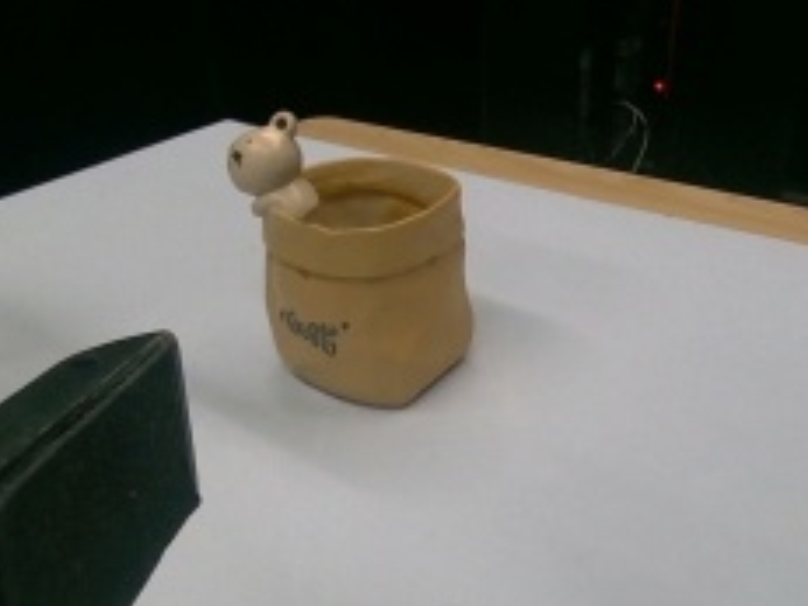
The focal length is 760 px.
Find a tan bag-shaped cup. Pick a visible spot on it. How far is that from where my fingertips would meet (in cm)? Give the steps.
Where the fingertips would meet: pixel (558, 384), depth ≈ 11.2 cm
Tan bag-shaped cup: pixel (362, 295), depth ≈ 27.0 cm
Forward = object depth - fingertip depth = 27.0 - 11.2 = 15.8 cm
Right of the fingertips ≈ -5.7 cm
Down from the fingertips ≈ -2.2 cm
Distance = √(forward² + right² + down²) = √(15.8² + (-5.7)² + (-2.2)²) = 16.9 cm
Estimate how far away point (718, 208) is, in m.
0.493
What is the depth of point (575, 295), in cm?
36.9
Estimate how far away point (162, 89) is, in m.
1.277
